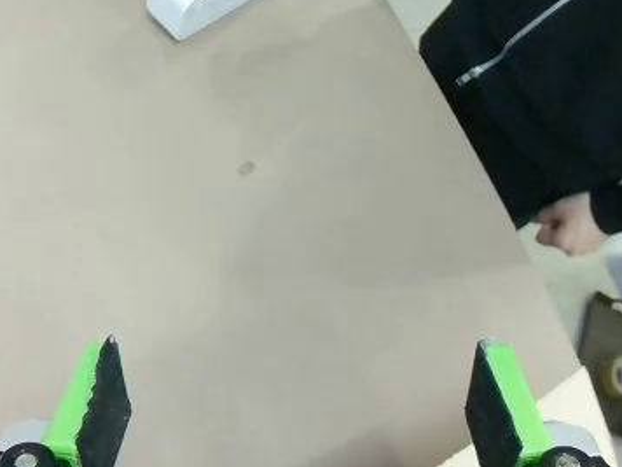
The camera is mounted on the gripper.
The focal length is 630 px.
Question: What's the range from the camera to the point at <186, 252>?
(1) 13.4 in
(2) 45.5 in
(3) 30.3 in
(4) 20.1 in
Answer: 4

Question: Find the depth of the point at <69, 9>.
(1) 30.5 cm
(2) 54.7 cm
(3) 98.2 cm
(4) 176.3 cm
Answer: 2

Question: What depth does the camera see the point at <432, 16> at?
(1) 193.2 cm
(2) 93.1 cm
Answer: 1

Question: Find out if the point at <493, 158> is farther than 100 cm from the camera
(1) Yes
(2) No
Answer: 2

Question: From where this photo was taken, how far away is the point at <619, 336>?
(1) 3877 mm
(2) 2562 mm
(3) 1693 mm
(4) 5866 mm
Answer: 3

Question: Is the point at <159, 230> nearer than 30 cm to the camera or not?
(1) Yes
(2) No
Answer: 2

